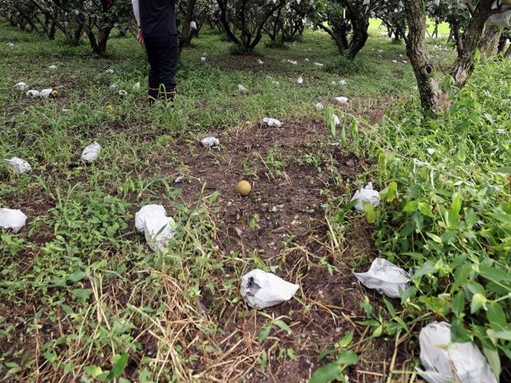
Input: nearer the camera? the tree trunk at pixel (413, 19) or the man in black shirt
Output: The tree trunk.
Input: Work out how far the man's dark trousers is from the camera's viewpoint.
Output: Approx. 435 cm.
